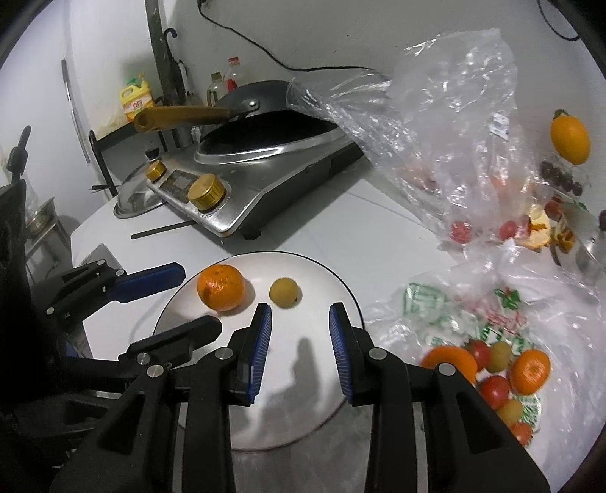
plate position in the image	column 333, row 288
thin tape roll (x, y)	not in view
